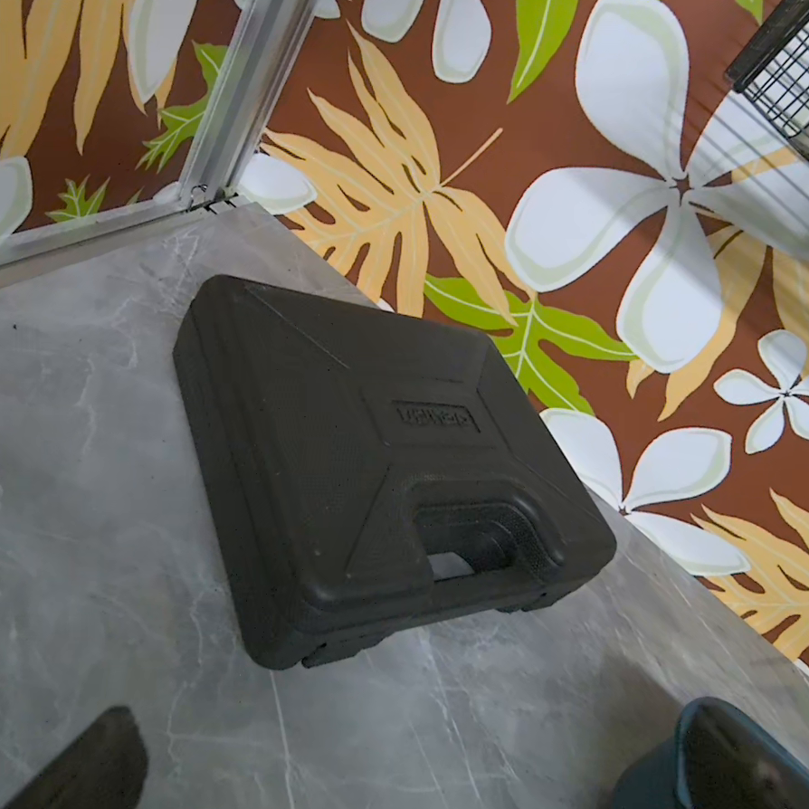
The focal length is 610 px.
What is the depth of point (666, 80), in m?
0.428
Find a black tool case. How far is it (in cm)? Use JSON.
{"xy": [400, 504], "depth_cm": 28.4}
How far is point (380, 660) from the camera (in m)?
0.304
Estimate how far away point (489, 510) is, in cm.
34.0
